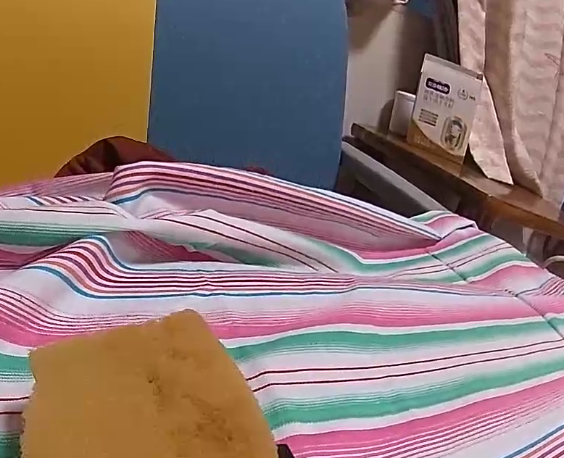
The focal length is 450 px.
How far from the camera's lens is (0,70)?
60.6 cm

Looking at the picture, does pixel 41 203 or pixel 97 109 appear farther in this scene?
pixel 97 109

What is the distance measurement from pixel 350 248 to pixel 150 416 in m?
0.35

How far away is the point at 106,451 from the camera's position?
0.08 metres

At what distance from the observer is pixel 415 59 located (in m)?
1.18

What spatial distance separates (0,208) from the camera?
21.4 centimetres

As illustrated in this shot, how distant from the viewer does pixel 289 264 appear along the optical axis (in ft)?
1.10

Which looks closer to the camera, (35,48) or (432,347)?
(432,347)

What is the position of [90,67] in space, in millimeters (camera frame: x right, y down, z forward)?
(-293, -285, 662)

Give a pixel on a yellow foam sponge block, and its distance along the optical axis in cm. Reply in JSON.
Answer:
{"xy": [150, 436], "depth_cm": 8.8}

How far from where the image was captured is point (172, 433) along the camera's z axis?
0.09 m

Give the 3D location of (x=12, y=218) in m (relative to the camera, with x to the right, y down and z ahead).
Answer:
(-0.144, -0.011, 0.211)

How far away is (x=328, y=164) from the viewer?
2.804ft

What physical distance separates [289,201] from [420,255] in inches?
8.40

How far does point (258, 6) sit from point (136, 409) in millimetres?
813

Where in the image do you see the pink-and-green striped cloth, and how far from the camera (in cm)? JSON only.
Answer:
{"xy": [382, 349], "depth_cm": 24.4}

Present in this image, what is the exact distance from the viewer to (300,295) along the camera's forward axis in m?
0.27

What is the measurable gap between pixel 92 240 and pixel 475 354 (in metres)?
0.25

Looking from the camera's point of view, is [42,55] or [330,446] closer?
[330,446]
